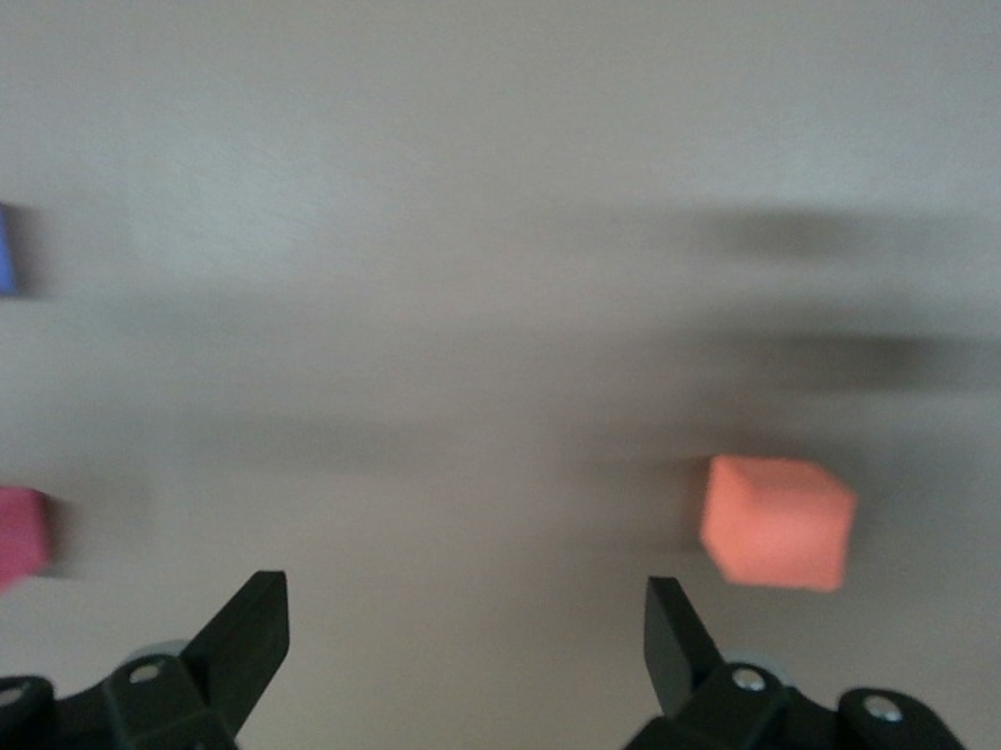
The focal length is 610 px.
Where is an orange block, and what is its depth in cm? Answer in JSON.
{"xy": [776, 521], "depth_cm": 34.2}
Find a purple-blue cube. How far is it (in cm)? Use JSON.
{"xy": [2, 252], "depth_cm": 39.6}
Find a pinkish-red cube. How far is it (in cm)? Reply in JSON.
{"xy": [22, 535], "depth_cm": 42.3}
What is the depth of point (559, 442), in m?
0.402
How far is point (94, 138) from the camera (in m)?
0.380
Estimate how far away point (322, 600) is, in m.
0.437
